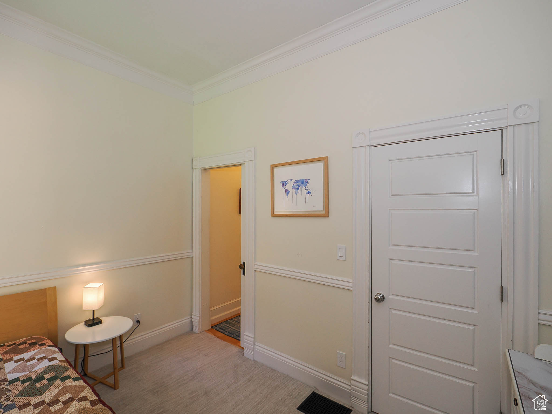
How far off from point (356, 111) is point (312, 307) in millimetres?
1660

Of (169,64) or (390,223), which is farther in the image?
(169,64)

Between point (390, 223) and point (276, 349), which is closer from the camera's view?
point (390, 223)

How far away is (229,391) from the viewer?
2293 millimetres

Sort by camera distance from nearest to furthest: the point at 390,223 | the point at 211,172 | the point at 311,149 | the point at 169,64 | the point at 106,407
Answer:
the point at 106,407, the point at 390,223, the point at 311,149, the point at 169,64, the point at 211,172

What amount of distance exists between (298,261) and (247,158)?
1183 millimetres

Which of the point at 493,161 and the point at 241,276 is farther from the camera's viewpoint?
the point at 241,276

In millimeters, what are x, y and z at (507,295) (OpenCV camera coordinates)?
(1324, 509, 1569)

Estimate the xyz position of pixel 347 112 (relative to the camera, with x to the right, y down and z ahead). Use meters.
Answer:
(0.57, -0.75, 2.18)

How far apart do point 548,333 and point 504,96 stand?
1.34 m

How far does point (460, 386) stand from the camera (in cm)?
170

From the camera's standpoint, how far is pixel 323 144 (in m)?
2.31

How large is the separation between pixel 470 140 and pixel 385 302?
1209 mm

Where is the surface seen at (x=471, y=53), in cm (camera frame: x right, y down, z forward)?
(121, -95, 169)

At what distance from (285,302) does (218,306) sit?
1593 millimetres

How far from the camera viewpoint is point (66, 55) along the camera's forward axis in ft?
7.99

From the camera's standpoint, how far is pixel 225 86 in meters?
3.07

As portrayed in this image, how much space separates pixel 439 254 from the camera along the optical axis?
1.78 m

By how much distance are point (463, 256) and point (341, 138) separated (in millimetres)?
1184

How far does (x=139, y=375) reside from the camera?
2.50 meters

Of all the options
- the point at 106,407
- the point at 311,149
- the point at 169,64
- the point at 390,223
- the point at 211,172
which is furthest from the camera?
the point at 211,172

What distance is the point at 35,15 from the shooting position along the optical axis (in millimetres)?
2170

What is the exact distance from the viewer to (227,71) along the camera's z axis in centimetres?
298
